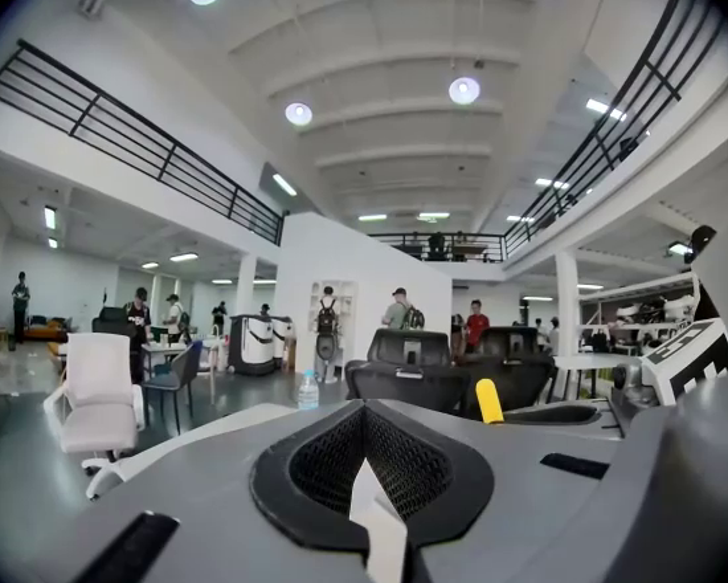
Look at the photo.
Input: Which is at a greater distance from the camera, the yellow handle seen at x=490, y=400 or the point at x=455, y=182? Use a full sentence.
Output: Seen from the camera, of the yellow handle seen at x=490, y=400 and the point at x=455, y=182 the further one is the point at x=455, y=182.
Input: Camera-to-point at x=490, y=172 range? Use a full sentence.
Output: The distance from the camera to the point at x=490, y=172 is 15.3 ft.
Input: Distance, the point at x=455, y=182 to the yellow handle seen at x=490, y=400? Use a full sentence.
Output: The segment joining the point at x=455, y=182 and the yellow handle seen at x=490, y=400 has a length of 22.5 ft.
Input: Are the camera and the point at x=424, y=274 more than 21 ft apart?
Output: No
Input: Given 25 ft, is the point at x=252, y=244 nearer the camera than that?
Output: Yes
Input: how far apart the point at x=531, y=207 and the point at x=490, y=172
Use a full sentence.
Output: distance from the point at x=531, y=207 to the point at x=490, y=172 is roughly 6.0 ft
